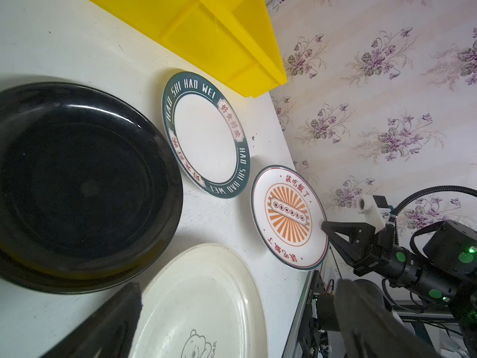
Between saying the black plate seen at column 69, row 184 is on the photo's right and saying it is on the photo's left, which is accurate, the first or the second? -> the second
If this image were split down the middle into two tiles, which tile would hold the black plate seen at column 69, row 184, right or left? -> left
